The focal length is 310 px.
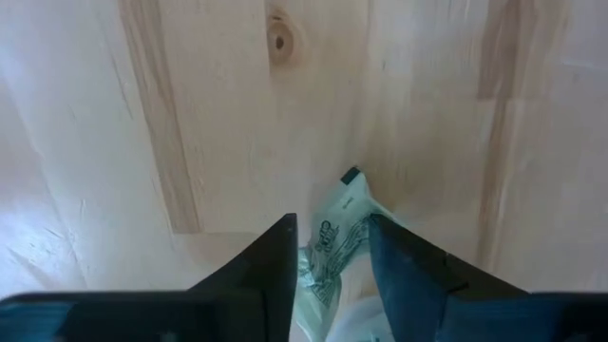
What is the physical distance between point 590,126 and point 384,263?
81mm

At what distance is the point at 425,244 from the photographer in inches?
3.16

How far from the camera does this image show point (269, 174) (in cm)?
10.9

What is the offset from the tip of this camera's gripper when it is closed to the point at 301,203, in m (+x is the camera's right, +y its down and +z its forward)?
(-0.012, -0.008, 0.003)

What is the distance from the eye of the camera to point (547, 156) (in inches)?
4.03

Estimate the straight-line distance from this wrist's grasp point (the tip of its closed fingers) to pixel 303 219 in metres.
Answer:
0.013

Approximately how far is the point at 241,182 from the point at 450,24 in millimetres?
83

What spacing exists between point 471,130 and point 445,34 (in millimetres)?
32

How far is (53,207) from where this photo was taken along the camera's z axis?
0.387 ft

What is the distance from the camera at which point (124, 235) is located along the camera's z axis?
121mm

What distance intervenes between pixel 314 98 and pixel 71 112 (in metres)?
0.083

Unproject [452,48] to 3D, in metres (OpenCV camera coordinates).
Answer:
(0.044, -0.037, 0.091)

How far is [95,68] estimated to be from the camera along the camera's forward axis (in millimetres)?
98

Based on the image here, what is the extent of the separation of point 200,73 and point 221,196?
0.043 m

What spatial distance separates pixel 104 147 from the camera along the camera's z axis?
108 millimetres

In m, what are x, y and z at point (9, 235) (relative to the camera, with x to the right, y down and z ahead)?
(-0.120, 0.025, 0.123)

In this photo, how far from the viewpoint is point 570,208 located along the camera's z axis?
0.357 feet

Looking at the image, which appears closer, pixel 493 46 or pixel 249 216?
pixel 493 46

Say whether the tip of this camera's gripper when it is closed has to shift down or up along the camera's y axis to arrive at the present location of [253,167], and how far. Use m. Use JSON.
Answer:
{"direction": "up", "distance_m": 0.021}

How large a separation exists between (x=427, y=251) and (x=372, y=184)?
0.037 m

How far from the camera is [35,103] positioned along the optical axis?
0.103 meters

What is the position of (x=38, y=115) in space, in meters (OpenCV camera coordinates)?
(-0.092, -0.020, 0.104)

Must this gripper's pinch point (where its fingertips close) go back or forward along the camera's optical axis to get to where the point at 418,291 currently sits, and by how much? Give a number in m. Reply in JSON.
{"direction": "back", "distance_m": 0.040}

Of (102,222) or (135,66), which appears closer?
(135,66)

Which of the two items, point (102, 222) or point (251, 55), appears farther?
point (102, 222)
